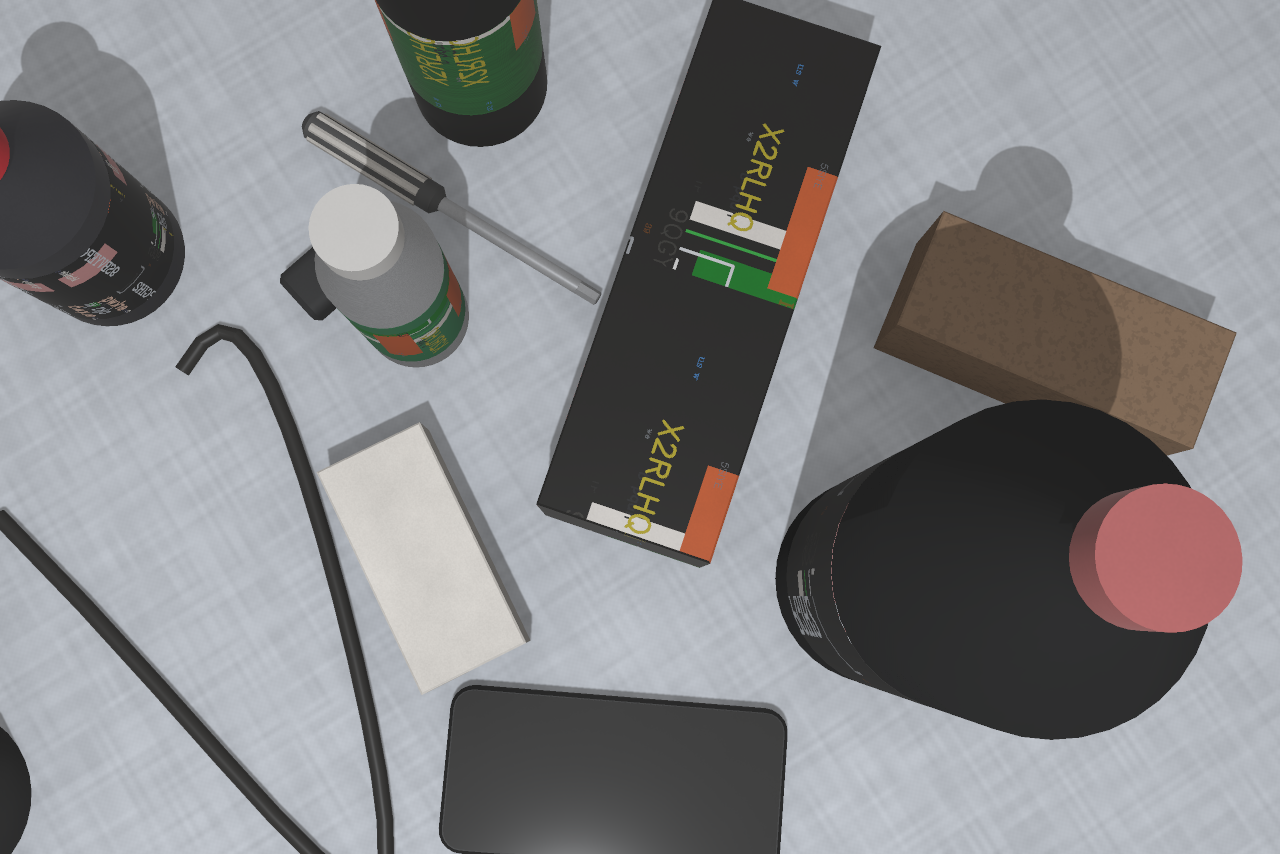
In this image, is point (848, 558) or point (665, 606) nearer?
point (848, 558)

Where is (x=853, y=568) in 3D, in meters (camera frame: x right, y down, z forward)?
(0.061, 0.041, 0.386)

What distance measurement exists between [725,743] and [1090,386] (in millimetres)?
208

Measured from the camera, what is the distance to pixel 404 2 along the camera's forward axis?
0.46 meters

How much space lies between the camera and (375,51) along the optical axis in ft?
1.99

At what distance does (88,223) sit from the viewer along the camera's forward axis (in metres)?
0.49

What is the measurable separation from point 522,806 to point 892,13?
386 millimetres

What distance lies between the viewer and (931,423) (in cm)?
59.0

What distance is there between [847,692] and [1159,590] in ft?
1.03

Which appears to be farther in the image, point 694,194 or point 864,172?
point 864,172

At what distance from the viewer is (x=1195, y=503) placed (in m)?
0.27

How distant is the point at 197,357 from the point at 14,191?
0.13 metres

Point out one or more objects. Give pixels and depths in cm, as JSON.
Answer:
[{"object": "bottle", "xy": [387, 275], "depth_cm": 46.9}, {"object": "box", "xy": [1052, 333], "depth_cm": 54.2}]

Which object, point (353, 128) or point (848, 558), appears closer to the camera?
point (848, 558)

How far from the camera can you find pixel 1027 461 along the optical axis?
323 millimetres

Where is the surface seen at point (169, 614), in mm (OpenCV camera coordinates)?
(-200, 80, 575)

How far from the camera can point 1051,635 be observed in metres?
0.31

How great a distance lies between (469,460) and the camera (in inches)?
23.04
